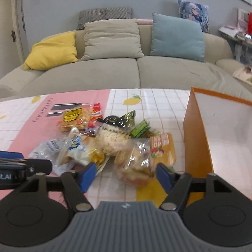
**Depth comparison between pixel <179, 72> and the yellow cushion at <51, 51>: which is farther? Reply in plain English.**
The yellow cushion at <51, 51> is more distant.

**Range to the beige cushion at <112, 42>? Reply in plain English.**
Looks like 91.5 centimetres.

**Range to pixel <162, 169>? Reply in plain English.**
It's roughly 11.4 centimetres from the lens.

